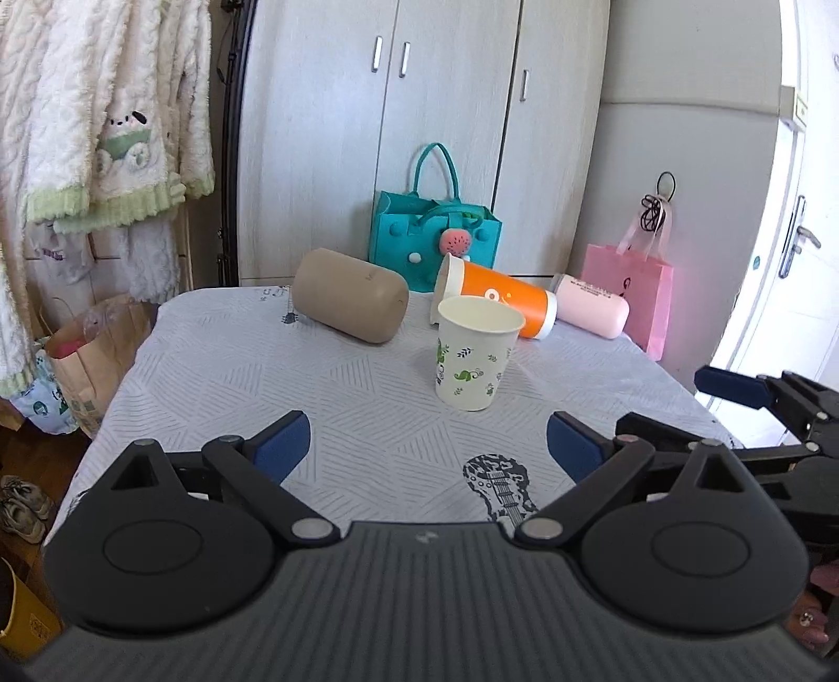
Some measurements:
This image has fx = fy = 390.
For the longest reach from an image edge to the pink bottle at (587, 306), should the arm enter from the left or right edge?

left

On which side should I place a label so it sits over the pink bag at (642, 278), right or left?

right

Suppose a radar at the camera lens pinged once. Would the echo off the pink bottle at (587, 306) arrive before the echo off the white paper cup at (476, 365)?

no

